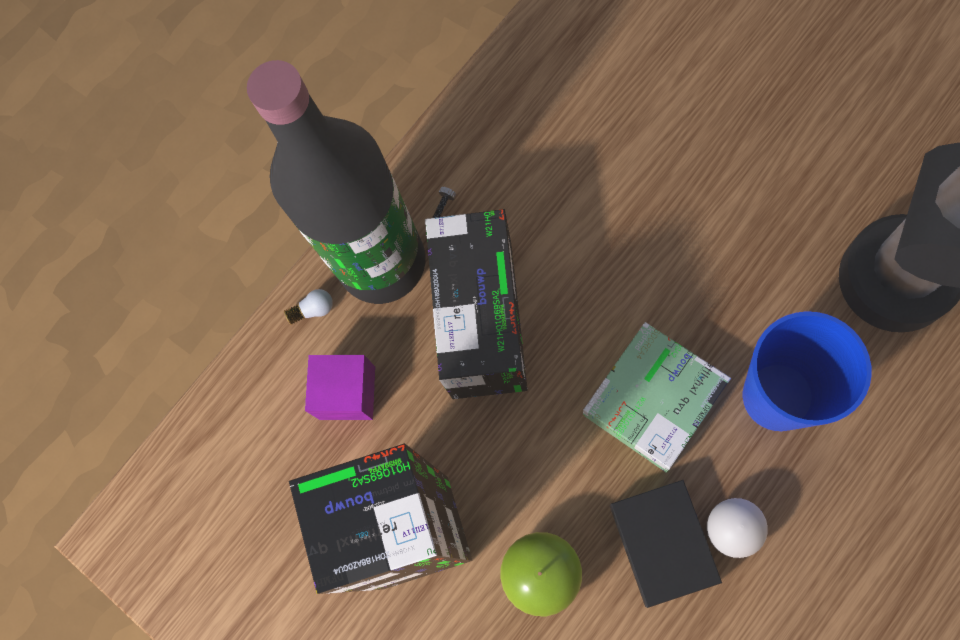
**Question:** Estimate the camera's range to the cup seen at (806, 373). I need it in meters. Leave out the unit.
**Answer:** 0.741

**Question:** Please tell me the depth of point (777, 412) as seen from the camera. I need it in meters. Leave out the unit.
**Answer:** 0.641

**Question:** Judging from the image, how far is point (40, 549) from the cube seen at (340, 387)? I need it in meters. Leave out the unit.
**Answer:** 1.124

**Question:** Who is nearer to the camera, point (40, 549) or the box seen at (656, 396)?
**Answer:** box seen at (656, 396)

